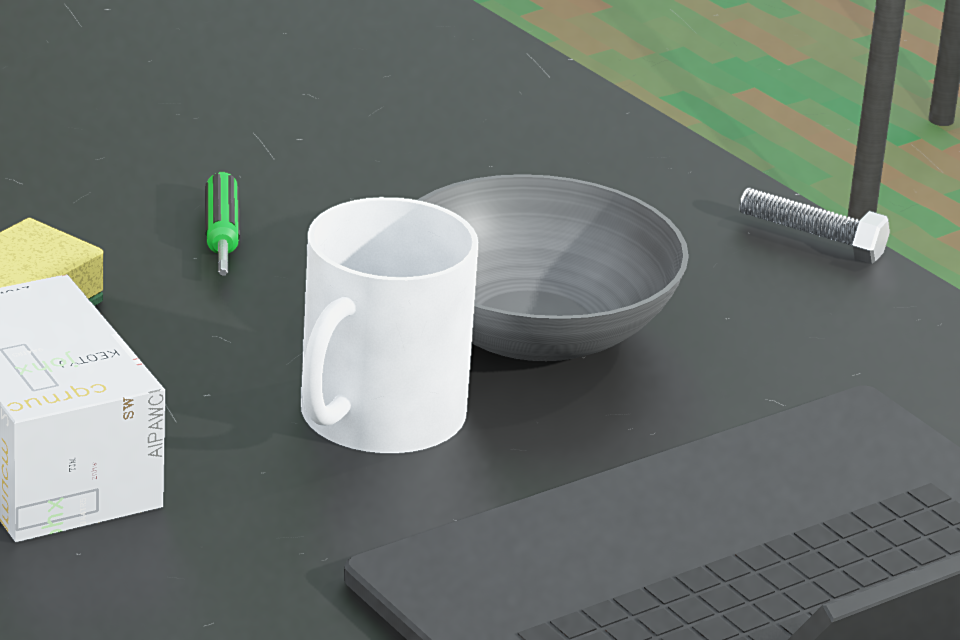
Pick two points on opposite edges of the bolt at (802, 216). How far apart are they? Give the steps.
Real span ≈ 9.1 cm
Endpoints: (741, 198), (886, 242)
Span in the image = √((886 − 741)² + (242 − 198)²) = 152 px
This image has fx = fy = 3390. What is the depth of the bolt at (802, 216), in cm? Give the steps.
Distance from the camera = focal length × real span ÷ span in the image = 3390 × 9.1 ÷ 152 = 203.0 cm
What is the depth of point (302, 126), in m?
2.079
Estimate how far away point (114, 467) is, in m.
1.679
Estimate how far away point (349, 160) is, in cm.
204.4
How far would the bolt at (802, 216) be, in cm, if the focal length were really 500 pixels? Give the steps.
Distance from the camera = focal length × real span ÷ span in the image = 500 × 9.1 ÷ 152 = 29.9 cm
